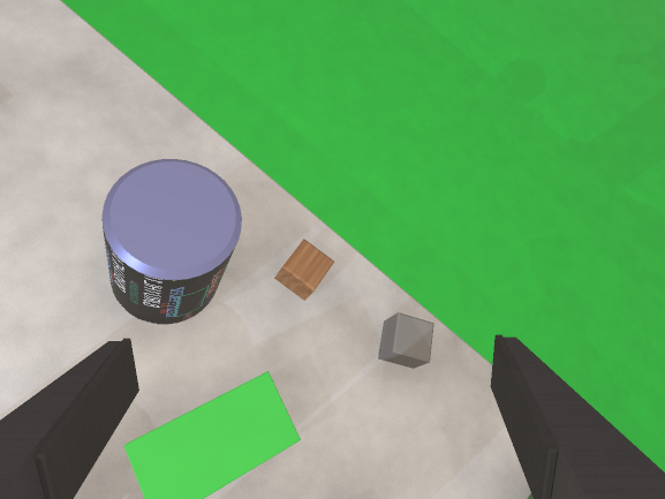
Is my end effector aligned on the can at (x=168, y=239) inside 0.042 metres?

no

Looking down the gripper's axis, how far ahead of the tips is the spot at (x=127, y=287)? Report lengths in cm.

18 centimetres along the approach axis.

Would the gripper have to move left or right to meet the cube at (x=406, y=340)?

Right, judging by the image.

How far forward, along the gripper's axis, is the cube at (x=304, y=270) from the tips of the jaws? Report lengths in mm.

The cube at (x=304, y=270) is 259 millimetres ahead.

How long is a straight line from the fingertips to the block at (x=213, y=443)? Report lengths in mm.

210 millimetres away.

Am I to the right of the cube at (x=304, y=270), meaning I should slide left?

yes

